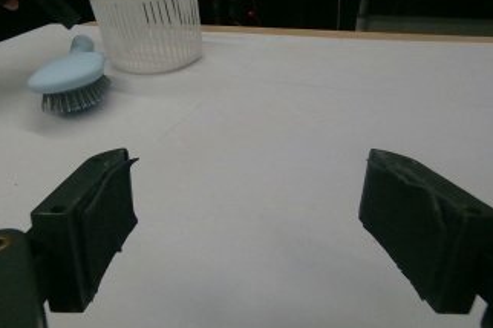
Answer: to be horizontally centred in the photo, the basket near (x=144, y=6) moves right.
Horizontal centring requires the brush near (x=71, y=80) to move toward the right.
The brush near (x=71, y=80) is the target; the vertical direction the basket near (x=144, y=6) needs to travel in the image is down.
